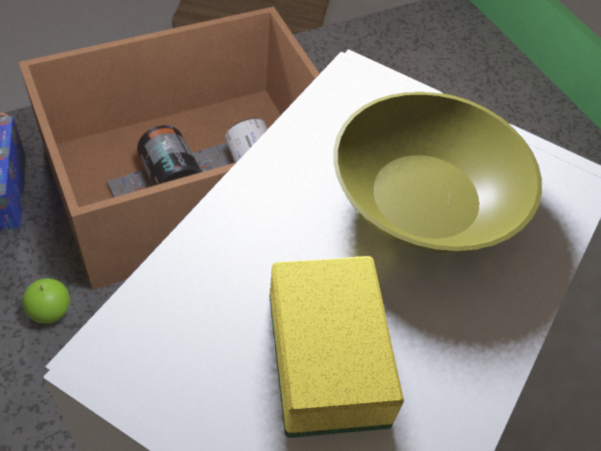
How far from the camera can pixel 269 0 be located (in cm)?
222.3

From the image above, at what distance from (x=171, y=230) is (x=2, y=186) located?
245 mm

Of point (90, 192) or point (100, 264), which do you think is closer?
point (100, 264)

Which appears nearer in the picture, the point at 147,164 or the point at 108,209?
the point at 108,209

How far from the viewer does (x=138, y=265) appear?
39.74 inches

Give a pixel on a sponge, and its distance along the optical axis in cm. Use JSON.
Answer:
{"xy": [332, 348], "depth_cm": 36.5}

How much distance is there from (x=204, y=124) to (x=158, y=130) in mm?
145

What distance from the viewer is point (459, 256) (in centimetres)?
44.8

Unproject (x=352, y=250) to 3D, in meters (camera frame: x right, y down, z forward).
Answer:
(0.032, 0.015, 0.444)

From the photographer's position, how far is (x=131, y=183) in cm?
111.0

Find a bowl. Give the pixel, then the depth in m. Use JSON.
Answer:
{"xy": [437, 172], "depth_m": 0.483}

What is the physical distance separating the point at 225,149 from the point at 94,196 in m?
0.22

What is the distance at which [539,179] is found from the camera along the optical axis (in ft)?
1.46

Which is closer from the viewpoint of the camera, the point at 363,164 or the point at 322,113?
the point at 363,164

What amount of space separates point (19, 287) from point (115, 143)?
0.963 ft

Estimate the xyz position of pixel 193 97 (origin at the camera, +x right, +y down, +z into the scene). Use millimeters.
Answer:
(-180, -217, 1213)

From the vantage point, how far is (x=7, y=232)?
3.445 ft

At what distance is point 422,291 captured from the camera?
43.0cm

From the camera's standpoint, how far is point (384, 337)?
0.37 metres
